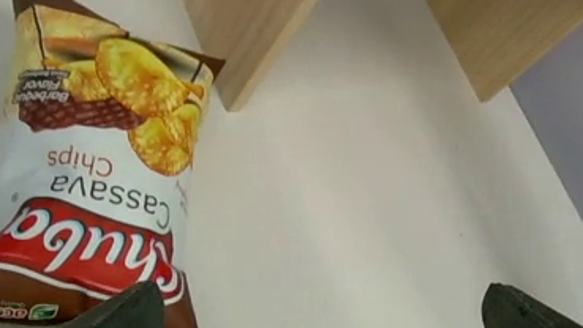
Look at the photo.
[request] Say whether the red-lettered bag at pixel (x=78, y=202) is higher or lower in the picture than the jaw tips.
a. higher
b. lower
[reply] a.
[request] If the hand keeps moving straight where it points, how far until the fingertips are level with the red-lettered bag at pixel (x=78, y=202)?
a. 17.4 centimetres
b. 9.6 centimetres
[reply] a.
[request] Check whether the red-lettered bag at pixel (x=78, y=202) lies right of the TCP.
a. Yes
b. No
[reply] b.
